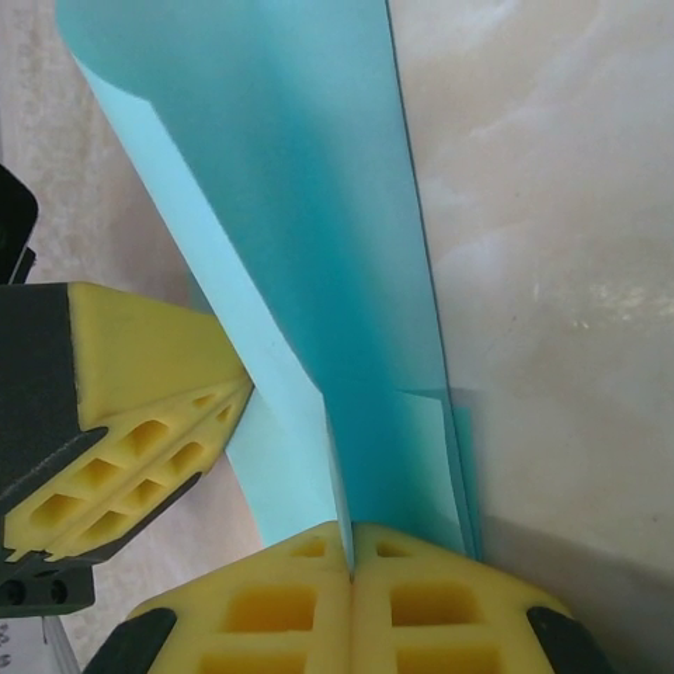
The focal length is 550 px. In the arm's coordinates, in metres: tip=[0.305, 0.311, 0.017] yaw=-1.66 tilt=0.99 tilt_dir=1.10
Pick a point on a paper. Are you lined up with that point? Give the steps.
Paper: pixel (305, 211)
Where the gripper would land, going straight down: (389, 537)
Offset right in the image ~ -0.011 m
Offset up in the image ~ 0.057 m
Image right, in the arm's axes = (cos(yaw), sin(yaw)) = (cos(-1.66), sin(-1.66)) = (-0.089, -0.996)
Image up, in the arm's axes = (-sin(yaw), cos(yaw)) = (0.996, -0.089)
Move = offset right * image right + offset up * image up = -0.011 * (-0.089, -0.996) + 0.057 * (0.996, -0.089) = (0.058, 0.006) m
New position = tip + move = (0.305, 0.311) + (0.058, 0.006) = (0.363, 0.317) m
Distance to move = sqrt(0.058**2 + 0.006**2) = 0.058 m
Lined up (within 0.02 m)? 0.058 >= 0.02, so no
